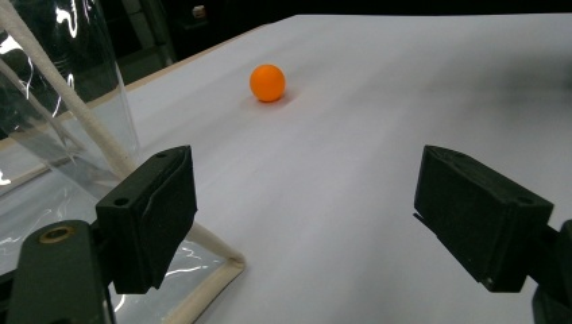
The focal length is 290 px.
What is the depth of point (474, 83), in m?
0.32
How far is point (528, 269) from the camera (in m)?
0.07
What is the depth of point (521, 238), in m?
0.07
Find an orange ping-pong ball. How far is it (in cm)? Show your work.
Position in the image: (267, 77)
Opposite edges: (267, 65), (267, 101)
Span in the image = 101 − 65 = 36 px
Real span ≈ 3.9 cm
Depth = focal length × real span ÷ span in the image = 290 × 3.9 ÷ 36 = 31.4 cm
